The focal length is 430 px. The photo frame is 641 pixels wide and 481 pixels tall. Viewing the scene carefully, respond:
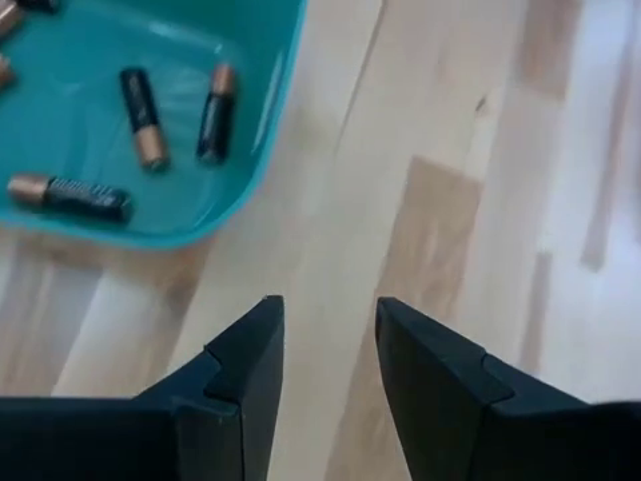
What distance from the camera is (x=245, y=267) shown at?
21.3 cm

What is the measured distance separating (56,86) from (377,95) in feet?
0.552

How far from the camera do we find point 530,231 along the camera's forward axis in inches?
10.34

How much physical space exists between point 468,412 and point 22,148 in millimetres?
216

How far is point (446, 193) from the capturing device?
0.827ft

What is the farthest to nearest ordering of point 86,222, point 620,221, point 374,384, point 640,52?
point 640,52, point 620,221, point 374,384, point 86,222

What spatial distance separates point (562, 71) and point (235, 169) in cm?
22.8

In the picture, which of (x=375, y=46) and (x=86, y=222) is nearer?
(x=86, y=222)

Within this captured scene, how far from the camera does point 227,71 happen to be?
215 millimetres

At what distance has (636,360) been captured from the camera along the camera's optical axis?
266 millimetres

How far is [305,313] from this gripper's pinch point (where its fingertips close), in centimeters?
10.9

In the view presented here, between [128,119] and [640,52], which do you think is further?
[640,52]

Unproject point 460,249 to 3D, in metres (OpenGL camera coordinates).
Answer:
(0.078, -0.005, -0.248)

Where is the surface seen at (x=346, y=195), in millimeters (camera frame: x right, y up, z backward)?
(14, 24, -235)

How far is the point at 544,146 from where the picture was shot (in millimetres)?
277

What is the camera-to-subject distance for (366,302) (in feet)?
0.745

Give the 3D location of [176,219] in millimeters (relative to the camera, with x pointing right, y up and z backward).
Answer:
(-69, 10, -204)

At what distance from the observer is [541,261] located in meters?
0.261

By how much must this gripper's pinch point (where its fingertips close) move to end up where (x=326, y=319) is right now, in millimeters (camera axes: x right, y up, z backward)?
(0, -20, -110)

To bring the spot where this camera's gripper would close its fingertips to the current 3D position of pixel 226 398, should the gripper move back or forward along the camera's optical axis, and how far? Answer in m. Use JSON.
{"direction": "back", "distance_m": 0.051}

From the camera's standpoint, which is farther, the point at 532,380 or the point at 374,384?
the point at 374,384

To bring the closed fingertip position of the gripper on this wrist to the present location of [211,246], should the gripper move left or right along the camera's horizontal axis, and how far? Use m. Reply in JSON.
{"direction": "left", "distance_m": 0.057}

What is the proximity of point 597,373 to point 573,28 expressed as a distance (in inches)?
8.83

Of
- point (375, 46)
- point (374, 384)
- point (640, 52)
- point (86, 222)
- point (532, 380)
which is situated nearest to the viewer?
point (532, 380)

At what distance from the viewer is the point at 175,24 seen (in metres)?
0.220

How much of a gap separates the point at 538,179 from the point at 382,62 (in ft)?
0.388

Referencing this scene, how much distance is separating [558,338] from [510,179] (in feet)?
0.314
